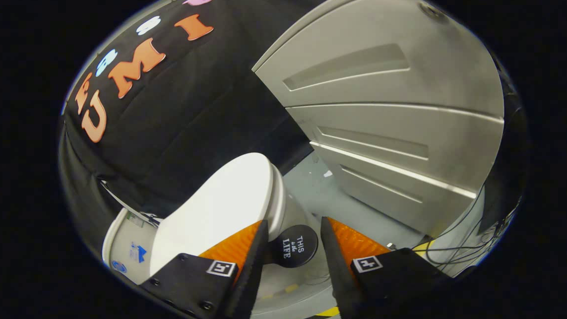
<question>Answer this for the image: the surface at <182, 77> closer to the camera than the surface at <216, 151>?</question>
<answer>Yes.</answer>
<question>What distance separates the surface at <249, 117> from the surface at <246, 136> in millimetres? Leave out the unit.</question>
<answer>147</answer>
<question>Does the camera see the surface at <155, 189> at a greater distance than the surface at <259, 38>?</question>
<answer>Yes.</answer>
<question>Find the distance between the surface at <246, 136> and the camera. Use millimetres. Leave out the unit.</question>
<answer>1075</answer>
<question>How far does the surface at <249, 117> lie from the point of view of this shot in millimetres? Leave out the unit.</question>
<answer>1006</answer>
<question>Tell me how far into the scene the surface at <172, 197> sits, measured from the camera. Use millimetres. Leave out the unit.</question>
<answer>1104</answer>
<question>Distance, the surface at <216, 151> to the surface at <182, 77> in millimetres? Leave out the unit.</question>
<answer>607</answer>
